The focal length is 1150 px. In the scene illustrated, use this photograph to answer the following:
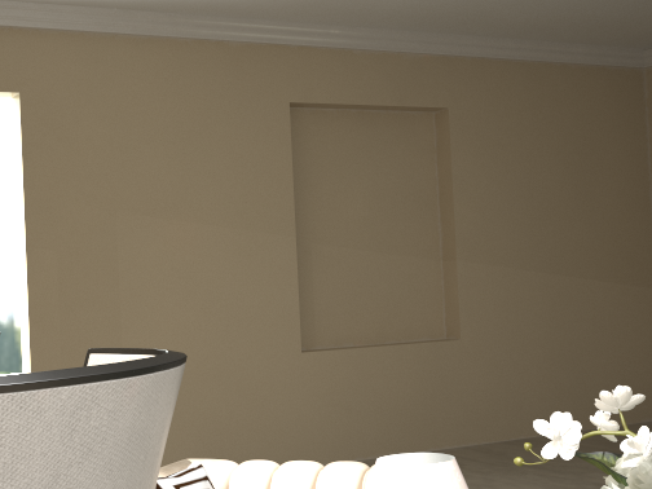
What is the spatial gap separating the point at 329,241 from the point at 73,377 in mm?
5771

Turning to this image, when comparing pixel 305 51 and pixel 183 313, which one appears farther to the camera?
pixel 305 51

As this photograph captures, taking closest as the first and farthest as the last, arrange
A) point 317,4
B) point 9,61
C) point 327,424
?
point 9,61
point 317,4
point 327,424

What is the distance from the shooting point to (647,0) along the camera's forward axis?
6.02m

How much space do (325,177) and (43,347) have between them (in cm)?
185

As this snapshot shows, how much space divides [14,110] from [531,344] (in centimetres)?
327

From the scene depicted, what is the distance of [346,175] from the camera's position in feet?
21.1

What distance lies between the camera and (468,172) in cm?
666

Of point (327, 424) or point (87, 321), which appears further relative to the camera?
point (327, 424)

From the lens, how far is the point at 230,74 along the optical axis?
19.5 feet

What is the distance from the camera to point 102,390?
0.61 metres

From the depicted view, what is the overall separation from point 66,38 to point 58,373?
519cm

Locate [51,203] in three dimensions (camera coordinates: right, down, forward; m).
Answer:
(-1.32, -0.20, 5.47)

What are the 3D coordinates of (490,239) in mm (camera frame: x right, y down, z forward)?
(964, -27, 6716)

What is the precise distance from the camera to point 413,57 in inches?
257

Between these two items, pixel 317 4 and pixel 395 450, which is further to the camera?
pixel 395 450

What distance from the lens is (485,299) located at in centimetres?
667

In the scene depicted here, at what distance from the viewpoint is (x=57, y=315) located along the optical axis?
545cm

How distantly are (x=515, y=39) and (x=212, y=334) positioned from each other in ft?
8.52

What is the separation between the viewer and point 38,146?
5447 millimetres

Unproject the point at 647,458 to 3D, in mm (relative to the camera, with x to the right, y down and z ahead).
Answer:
(474, 316, 1696)

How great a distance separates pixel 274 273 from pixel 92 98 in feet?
4.28

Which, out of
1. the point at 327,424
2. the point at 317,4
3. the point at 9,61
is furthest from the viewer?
the point at 327,424
